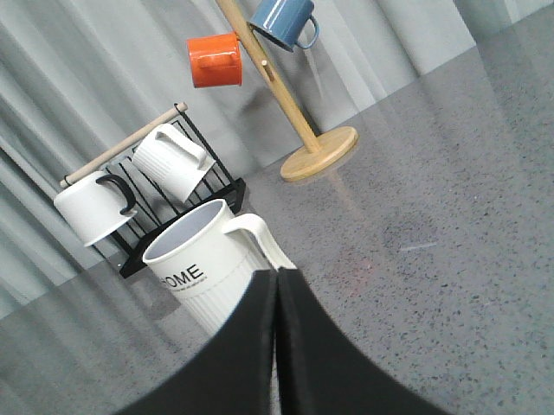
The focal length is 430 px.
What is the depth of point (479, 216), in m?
0.315
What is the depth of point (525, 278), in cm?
24.4
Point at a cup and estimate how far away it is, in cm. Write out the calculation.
Position in the image: (204, 257)
Edge pixels: (174, 294), (263, 221)
Size in pixels = √((263 − 174)² + (294 − 221)²) = 115 px
True size ≈ 9.3 cm
Depth = focal length × true size / size in pixels = 430 × 9.3 / 115 = 34.8 cm
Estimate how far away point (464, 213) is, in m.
0.329
